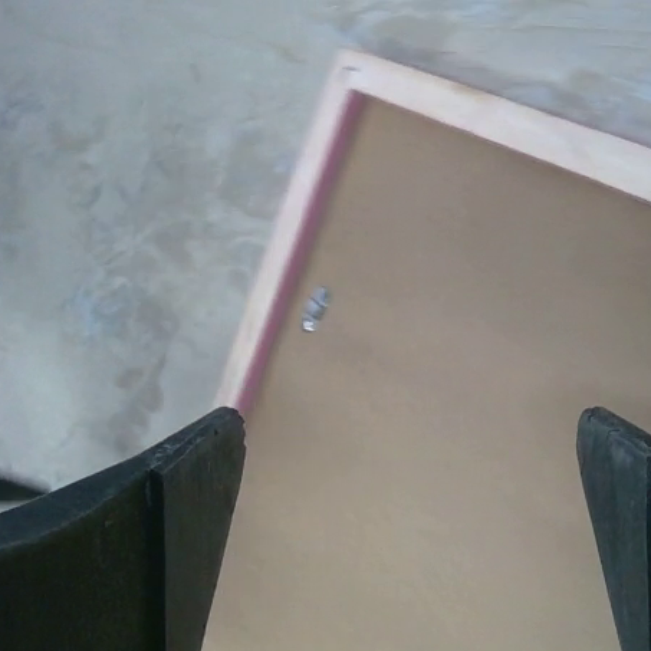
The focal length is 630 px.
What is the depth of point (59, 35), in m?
0.410
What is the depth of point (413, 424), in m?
0.266
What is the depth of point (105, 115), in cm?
38.3
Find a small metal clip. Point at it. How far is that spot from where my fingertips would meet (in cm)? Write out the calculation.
Where the fingertips would meet: pixel (410, 419), depth ~ 15.0 cm
Small metal clip: pixel (318, 301), depth ~ 29.2 cm
Forward = object depth - fingertip depth = 29.2 - 15.0 = 14.2 cm
Right of the fingertips ~ -4.5 cm
Down from the fingertips ~ -4.1 cm
Total distance = sqrt(forward**2 + right**2 + down**2) = sqrt(14.2**2 + (-4.5)**2 + (-4.1)**2) = 15.4 cm
